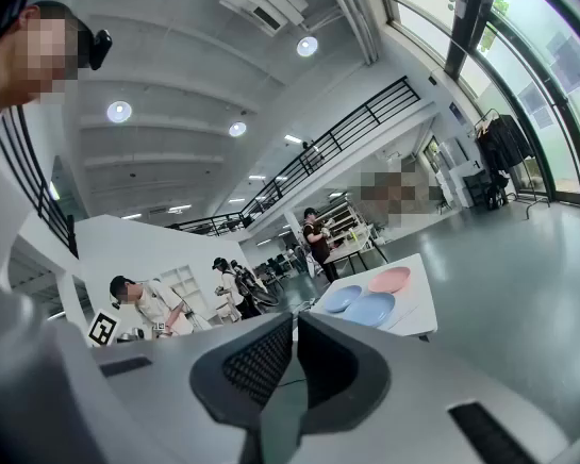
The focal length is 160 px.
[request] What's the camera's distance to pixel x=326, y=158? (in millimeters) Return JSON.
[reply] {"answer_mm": 4768}
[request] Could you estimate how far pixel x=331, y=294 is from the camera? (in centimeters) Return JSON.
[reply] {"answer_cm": 108.6}
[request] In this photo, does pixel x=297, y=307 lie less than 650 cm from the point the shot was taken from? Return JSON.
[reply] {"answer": true}
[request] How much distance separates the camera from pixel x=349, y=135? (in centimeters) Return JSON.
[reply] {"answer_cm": 415.0}
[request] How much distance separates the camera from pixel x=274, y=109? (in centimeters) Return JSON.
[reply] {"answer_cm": 485.4}
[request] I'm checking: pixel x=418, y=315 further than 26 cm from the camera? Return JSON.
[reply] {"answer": true}
